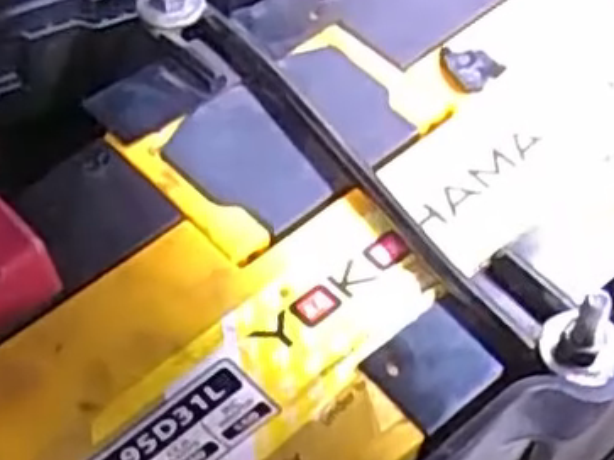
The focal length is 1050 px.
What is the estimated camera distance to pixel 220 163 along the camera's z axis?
14.23 inches

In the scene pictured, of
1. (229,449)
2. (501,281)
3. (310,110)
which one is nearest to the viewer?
(229,449)

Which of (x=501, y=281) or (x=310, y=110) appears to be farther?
(x=310, y=110)

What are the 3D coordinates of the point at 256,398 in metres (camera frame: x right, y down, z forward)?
(-0.015, 0.049, 0.303)

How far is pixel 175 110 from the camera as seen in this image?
1.237ft

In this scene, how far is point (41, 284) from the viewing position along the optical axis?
1.001ft

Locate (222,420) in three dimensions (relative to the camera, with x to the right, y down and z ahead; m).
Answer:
(-0.024, 0.054, 0.299)

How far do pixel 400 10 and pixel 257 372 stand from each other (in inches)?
6.51

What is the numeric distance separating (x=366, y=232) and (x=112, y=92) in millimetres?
110

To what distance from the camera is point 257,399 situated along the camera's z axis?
0.302 metres

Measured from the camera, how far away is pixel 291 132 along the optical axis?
368mm

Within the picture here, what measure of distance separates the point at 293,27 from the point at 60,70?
95 millimetres

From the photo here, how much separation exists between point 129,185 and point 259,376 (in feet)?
0.287

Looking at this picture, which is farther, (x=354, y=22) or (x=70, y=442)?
(x=354, y=22)

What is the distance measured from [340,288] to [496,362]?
54 mm

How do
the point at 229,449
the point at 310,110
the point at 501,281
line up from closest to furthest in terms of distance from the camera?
the point at 229,449 < the point at 501,281 < the point at 310,110

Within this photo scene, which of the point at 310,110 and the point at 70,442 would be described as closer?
the point at 70,442

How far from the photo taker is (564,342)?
299mm

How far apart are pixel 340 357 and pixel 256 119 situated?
0.336ft

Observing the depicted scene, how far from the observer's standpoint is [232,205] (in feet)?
1.138

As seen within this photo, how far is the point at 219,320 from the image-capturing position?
319 mm

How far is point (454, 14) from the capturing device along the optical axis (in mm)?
402

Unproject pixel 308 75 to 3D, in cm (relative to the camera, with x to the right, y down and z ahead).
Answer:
(0.1, -5.6, 38.5)
